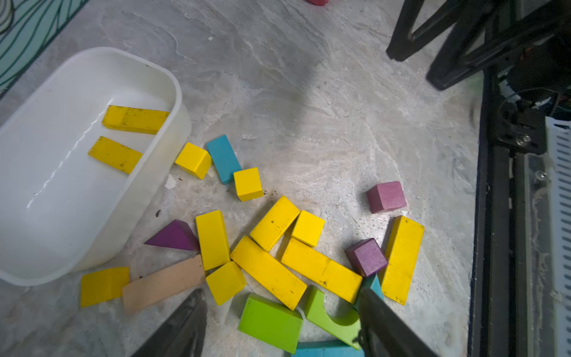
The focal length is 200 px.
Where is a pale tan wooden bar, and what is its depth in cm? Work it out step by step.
Position in the image: (164, 283)
Edge pixels: (157, 271), (168, 297)
Apparent size = √((168 − 157)² + (297 − 271)²) = 28 px
True size ≈ 3.0 cm
Depth = focal length × true size / apparent size = 200 × 3.0 / 28 = 21.4 cm
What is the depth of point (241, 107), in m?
0.30
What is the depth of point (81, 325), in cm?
22.2
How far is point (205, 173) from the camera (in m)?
0.27
